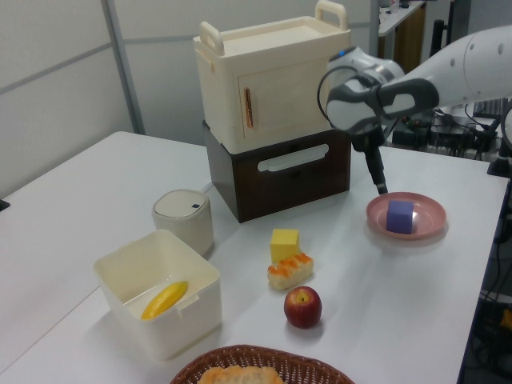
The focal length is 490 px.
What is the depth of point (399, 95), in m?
0.836
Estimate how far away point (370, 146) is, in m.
1.115
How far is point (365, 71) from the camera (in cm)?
97.7
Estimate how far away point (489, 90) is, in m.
0.739
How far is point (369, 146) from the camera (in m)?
1.116
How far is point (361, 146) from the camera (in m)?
1.123
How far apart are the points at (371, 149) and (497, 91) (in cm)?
40.0
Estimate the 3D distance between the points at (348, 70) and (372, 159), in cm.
21.6
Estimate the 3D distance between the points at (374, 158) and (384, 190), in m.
0.085
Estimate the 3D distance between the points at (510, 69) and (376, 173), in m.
0.447
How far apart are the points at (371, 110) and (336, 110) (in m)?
0.079
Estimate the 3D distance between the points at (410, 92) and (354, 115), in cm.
13.5
